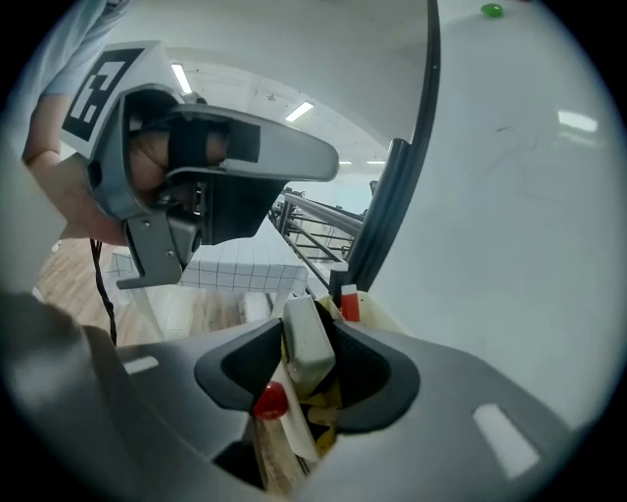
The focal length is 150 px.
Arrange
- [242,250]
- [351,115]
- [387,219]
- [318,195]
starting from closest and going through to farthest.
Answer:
[387,219] → [242,250] → [351,115] → [318,195]

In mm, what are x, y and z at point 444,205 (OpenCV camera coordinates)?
(110, -36, 97)

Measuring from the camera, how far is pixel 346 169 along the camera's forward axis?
16.507ft

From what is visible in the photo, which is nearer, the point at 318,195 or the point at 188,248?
the point at 188,248

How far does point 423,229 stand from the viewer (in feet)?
0.373

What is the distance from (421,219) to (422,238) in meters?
0.018

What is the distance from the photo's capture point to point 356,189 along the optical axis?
4.845 m

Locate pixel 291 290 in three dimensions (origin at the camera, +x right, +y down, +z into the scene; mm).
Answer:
(-112, 222, 761)

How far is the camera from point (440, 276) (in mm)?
98

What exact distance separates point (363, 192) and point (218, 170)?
5.241 m

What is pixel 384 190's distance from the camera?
0.451 ft

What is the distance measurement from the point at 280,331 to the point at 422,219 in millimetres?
151

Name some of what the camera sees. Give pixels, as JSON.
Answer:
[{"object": "red cap", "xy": [270, 400]}]

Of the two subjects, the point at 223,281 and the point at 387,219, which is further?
the point at 223,281

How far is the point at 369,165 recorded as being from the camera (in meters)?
4.356

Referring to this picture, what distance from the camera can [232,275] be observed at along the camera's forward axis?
1.902 feet

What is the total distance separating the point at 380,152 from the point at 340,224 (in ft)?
14.489

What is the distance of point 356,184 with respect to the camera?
4.825 m
